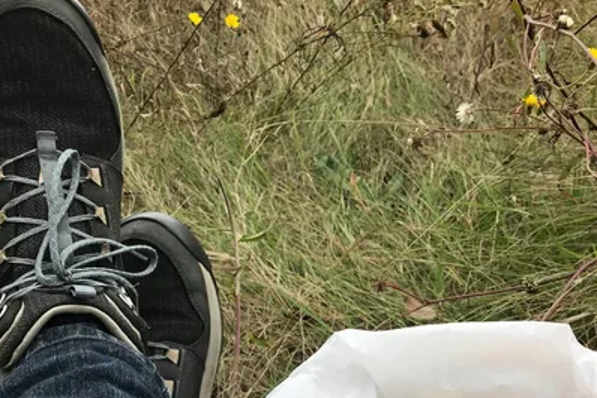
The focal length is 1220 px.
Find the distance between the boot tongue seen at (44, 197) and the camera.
76.8 centimetres
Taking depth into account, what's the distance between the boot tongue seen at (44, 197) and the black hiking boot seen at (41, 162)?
2.7 centimetres
